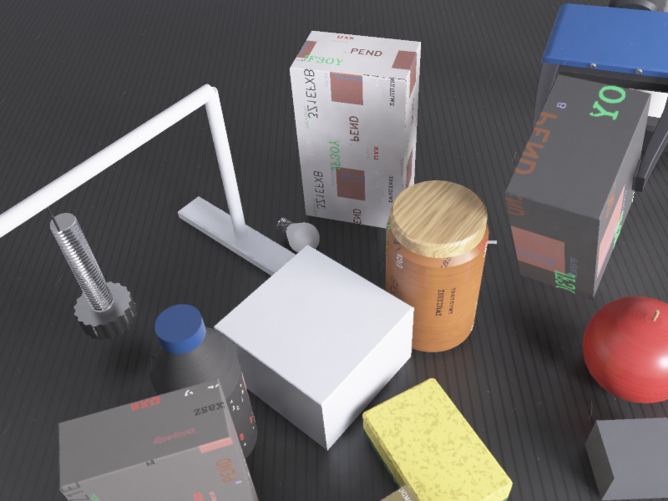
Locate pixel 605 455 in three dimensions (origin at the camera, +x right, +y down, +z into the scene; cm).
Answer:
(19.3, 14.5, 47.7)

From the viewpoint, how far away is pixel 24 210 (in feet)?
1.501

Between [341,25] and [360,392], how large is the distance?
0.622 meters

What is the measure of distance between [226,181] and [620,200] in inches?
13.07

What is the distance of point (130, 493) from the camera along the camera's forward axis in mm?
364

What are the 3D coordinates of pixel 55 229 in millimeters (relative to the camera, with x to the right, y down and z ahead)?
(-205, -16, 495)

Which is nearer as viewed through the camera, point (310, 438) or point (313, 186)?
point (310, 438)

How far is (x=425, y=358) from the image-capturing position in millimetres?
580

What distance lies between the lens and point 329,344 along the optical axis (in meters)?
0.511

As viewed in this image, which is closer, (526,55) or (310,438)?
(310,438)

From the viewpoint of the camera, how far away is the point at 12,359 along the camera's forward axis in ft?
1.973

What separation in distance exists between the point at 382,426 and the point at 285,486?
0.285 ft

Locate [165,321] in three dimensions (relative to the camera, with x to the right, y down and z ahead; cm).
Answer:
(-10.7, 4.5, 43.0)

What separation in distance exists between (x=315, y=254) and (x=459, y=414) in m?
0.176

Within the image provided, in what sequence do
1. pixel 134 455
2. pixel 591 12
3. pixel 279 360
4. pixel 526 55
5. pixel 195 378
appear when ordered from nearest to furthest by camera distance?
pixel 134 455
pixel 195 378
pixel 279 360
pixel 591 12
pixel 526 55

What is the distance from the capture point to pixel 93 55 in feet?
3.107

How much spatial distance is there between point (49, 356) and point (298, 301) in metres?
0.240

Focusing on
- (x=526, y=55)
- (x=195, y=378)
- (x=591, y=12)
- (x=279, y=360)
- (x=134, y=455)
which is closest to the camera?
(x=134, y=455)

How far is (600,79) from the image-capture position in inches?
20.99

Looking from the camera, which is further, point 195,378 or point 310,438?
point 310,438

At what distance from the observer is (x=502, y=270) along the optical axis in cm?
64.3

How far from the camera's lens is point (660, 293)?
2.017 ft

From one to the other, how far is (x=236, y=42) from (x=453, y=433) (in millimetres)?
664
